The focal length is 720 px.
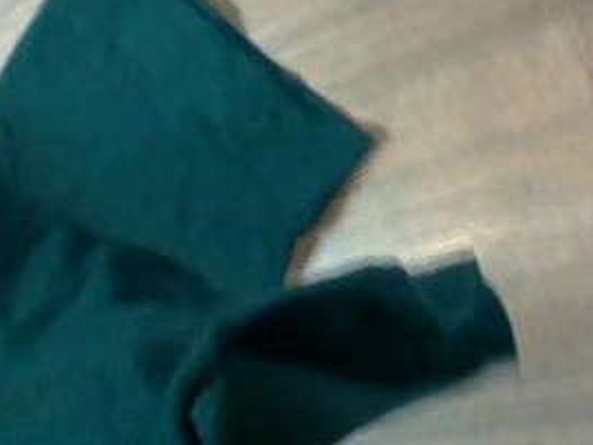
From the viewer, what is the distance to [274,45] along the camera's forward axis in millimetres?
442

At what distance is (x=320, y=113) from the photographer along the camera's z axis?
422mm

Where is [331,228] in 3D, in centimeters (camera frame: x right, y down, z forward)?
(1.9, 0.3, 41.0)

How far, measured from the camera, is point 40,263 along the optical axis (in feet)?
1.542

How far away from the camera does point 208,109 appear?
45.2 cm

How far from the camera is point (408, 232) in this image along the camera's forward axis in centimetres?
39.3

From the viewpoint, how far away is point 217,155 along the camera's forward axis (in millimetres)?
442

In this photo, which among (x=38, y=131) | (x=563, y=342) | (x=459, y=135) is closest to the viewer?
(x=563, y=342)

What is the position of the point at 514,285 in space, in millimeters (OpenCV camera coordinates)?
(107, 31, 368)

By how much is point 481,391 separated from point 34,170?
0.327 metres

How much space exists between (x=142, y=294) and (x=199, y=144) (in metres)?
0.101

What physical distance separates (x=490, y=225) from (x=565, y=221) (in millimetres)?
35

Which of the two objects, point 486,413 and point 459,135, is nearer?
point 486,413

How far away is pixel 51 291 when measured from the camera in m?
0.459

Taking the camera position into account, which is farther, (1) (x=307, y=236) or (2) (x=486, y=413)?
(1) (x=307, y=236)

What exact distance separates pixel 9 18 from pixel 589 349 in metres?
0.464

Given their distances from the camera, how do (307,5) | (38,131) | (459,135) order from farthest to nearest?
(38,131)
(307,5)
(459,135)

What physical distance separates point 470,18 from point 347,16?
71mm

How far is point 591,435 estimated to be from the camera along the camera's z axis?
13.57 inches

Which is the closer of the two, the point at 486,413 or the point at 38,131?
the point at 486,413

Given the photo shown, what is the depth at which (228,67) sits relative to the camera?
0.451 meters

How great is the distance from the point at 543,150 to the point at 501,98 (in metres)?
0.036

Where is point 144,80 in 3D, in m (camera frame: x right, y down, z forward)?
(-0.103, -0.096, 0.476)
